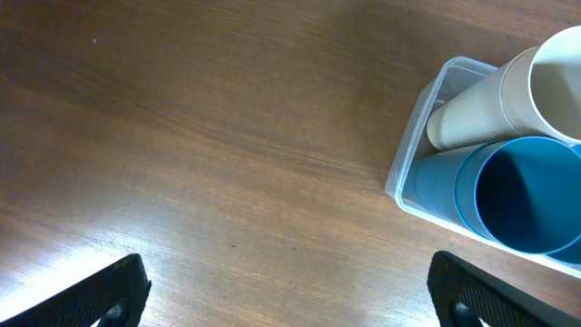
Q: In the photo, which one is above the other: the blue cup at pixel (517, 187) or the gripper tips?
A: The blue cup at pixel (517, 187)
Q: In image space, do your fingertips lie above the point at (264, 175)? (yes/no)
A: No
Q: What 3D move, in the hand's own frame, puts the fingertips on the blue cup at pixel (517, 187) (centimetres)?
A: 22.3 to the right, then 7.4 down, then 17.7 forward
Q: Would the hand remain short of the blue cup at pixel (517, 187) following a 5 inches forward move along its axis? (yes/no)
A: Yes
